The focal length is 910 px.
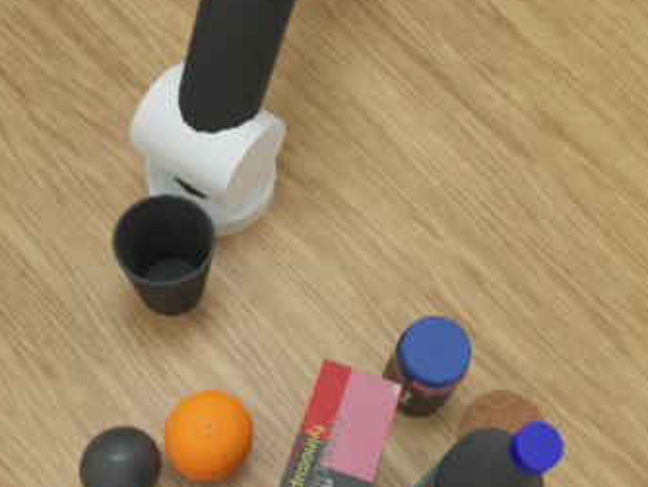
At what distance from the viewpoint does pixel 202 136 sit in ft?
2.686

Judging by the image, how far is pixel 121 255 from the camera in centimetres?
81.3

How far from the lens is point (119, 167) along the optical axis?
95.1 cm

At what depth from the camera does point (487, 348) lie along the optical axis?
0.901 meters

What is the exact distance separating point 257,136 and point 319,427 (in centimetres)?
28.7

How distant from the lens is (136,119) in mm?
836

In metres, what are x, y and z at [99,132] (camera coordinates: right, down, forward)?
(-0.232, -0.115, 0.966)

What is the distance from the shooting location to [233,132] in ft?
2.677

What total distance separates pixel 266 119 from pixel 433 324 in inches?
9.49

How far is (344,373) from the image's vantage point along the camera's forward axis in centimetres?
66.5

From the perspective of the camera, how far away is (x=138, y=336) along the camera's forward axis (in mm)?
878

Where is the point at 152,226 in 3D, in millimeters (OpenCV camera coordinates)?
(-157, -16, 851)
